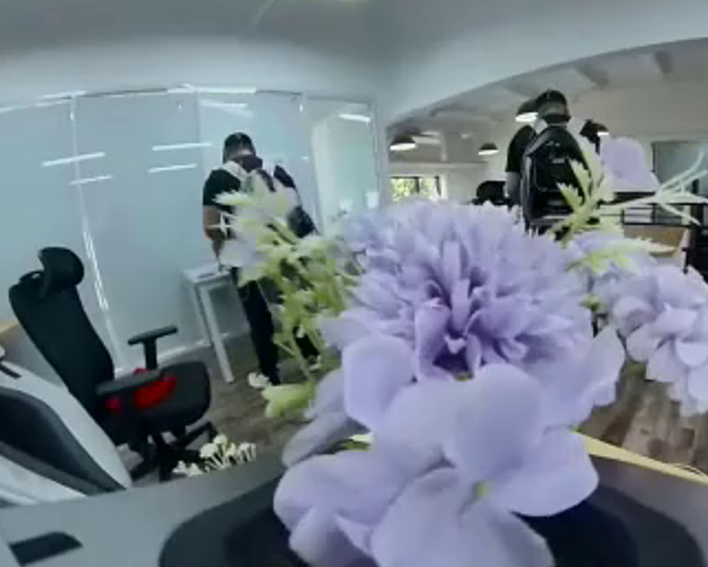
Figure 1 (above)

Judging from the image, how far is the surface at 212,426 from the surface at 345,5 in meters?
4.59 m
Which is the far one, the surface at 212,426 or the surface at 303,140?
the surface at 303,140
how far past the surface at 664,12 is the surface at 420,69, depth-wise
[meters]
2.18 m
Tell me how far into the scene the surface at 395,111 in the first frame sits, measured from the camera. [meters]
4.15 m
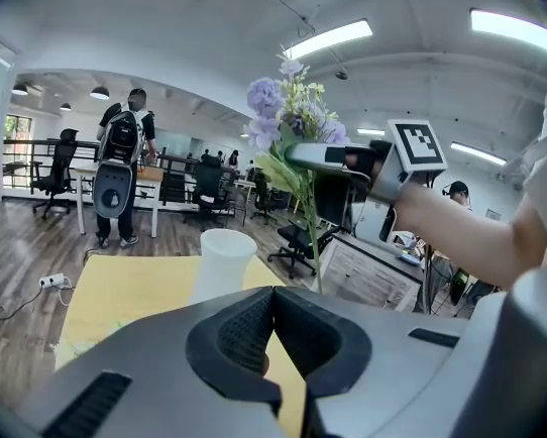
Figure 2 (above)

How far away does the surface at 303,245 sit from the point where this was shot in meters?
1.95 m
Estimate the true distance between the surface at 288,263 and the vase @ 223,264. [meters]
2.30 m
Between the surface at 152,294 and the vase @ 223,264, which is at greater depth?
the surface at 152,294
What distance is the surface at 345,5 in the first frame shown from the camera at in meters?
3.49 m
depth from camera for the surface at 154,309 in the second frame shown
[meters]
0.29 m
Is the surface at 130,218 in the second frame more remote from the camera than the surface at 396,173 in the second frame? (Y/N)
Y
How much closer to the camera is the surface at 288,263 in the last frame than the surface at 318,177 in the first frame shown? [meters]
1.55 m
